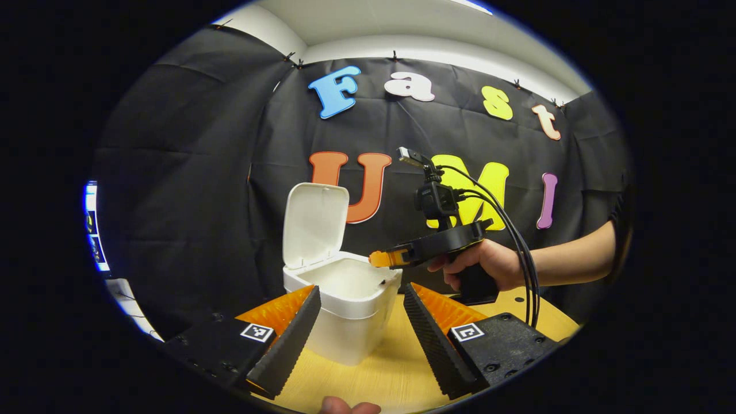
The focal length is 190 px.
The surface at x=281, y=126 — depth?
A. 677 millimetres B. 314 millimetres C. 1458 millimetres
A

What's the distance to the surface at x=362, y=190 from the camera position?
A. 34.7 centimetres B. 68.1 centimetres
B

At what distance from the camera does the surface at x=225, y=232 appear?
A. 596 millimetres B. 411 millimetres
A

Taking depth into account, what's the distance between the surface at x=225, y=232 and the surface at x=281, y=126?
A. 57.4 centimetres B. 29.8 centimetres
A

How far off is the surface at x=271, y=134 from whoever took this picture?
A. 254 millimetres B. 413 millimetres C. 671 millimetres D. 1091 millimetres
C

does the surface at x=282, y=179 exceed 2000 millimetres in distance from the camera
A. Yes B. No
B

